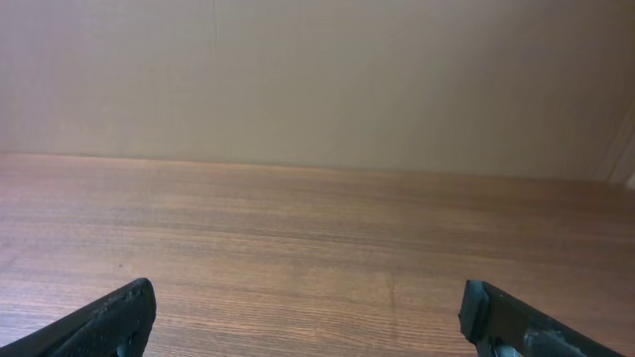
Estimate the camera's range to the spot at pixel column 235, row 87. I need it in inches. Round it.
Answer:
23 in
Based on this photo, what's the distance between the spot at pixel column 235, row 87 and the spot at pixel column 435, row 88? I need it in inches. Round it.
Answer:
14 in
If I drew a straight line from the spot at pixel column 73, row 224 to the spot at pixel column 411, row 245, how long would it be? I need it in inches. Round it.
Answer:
18 in
